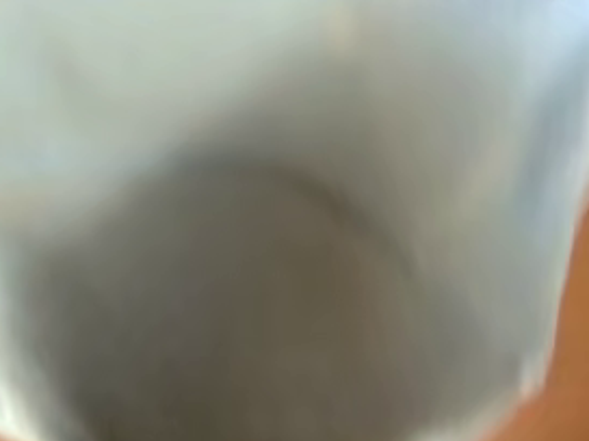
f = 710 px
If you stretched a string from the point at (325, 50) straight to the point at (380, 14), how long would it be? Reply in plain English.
About 0.8 in apart.
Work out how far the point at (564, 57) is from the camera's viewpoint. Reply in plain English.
Estimated at 9.2 in.
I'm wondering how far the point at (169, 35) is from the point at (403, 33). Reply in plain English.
Approximately 2.8 in.
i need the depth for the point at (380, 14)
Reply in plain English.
It's roughly 8.8 in from the lens.
